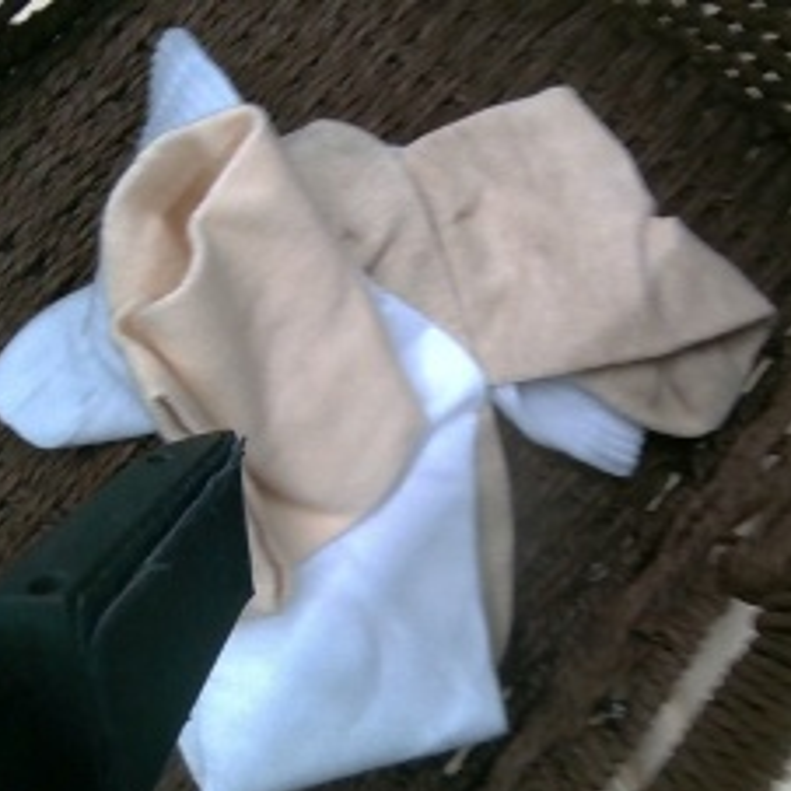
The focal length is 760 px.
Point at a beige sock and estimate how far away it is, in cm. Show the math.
Location: (250, 341)
Edges: (148, 151), (355, 521)
Size in pixels = sqrt((355 - 148)^2 + (521 - 151)^2) = 424 px
Real size: about 10.0 cm
Distance from the camera = focal length * real size / size in pixels = 760 * 10.0 / 424 = 17.9 cm
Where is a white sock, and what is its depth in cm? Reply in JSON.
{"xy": [348, 691], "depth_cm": 19.6}
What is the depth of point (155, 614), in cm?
7.1
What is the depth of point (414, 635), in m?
0.202
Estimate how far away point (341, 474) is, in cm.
19.6
